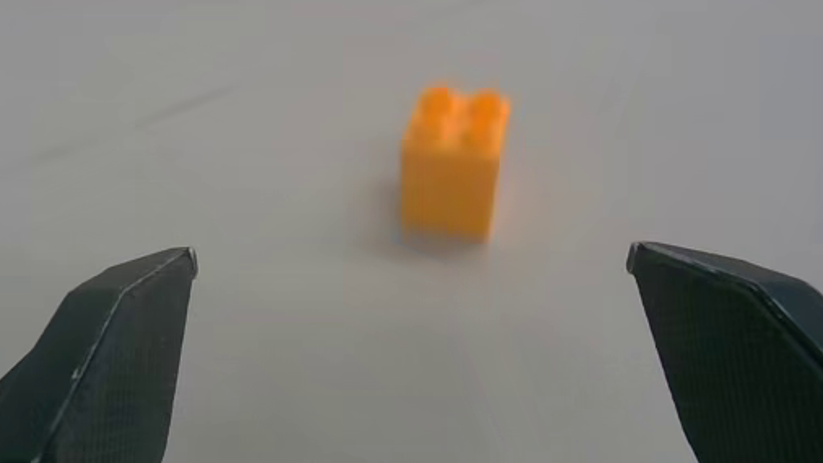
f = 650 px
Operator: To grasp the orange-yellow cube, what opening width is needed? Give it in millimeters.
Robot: Approximately 27 millimetres
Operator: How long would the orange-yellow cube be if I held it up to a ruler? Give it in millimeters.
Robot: Approximately 43 millimetres
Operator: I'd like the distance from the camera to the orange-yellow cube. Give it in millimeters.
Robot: Approximately 181 millimetres
